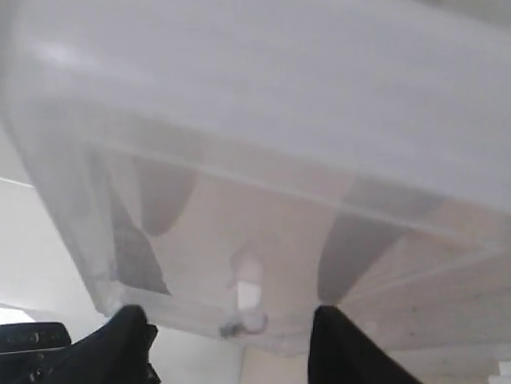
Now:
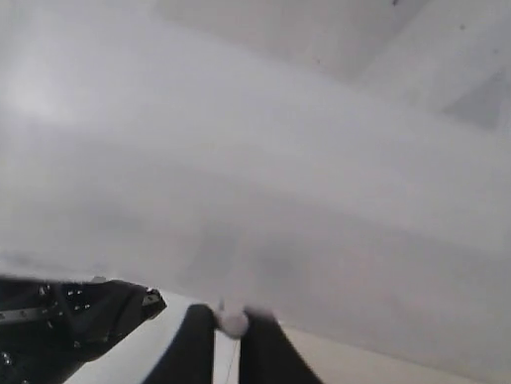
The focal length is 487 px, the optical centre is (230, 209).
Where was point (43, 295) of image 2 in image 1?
[32, 381]
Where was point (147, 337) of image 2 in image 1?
out of view
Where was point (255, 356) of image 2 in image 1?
on the gripper
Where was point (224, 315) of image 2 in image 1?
on the gripper
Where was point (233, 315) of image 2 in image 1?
on the gripper
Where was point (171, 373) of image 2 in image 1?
on the gripper
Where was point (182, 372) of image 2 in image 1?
on the gripper
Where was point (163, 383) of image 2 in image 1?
on the gripper
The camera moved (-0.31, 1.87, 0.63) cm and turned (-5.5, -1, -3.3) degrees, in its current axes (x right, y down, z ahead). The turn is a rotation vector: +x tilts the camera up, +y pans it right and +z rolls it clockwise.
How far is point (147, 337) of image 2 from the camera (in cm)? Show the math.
In image 1: out of view, so can't triangulate
Depth ≈ 86.9 cm
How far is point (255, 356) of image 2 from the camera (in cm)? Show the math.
In image 1: it moves with the camera, so can't triangulate
Depth ≈ 9.0 cm
